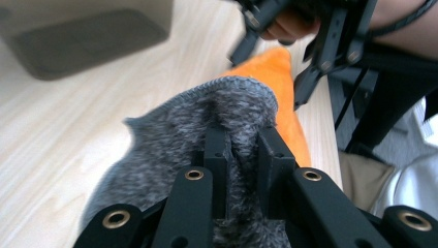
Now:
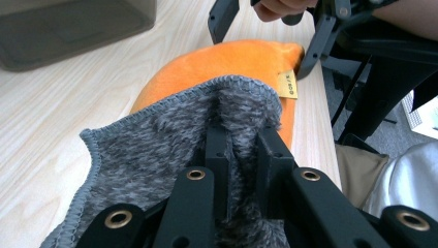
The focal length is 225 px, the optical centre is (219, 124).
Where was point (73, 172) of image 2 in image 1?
[97, 171]
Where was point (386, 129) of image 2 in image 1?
[397, 139]
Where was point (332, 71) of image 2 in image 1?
[341, 80]
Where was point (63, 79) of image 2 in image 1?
[87, 87]
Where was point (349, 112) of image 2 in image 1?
[358, 120]
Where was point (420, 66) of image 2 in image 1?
[427, 78]
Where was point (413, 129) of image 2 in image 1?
[426, 139]
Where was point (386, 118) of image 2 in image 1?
[397, 127]
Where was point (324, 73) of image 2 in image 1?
[334, 82]
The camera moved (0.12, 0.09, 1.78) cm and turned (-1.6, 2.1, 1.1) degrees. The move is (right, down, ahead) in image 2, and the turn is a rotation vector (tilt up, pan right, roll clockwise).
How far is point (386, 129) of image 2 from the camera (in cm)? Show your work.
Match in image 1: (397, 139)
Lens distortion: small
Corrected for the turn = (397, 139) rotated by (1.6, -2.1, -1.1) degrees = (384, 129)
Parallax in x = 384 − 386 = -2 px, too small to triangulate
Estimated depth ≈ 122.1 cm
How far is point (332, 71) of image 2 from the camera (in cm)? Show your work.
Match in image 1: (341, 80)
Lens distortion: small
Corrected for the turn = (341, 80) rotated by (1.6, -2.1, -1.1) degrees = (330, 72)
Parallax in x = 330 − 332 = -2 px, too small to triangulate
Estimated depth ≈ 150.7 cm
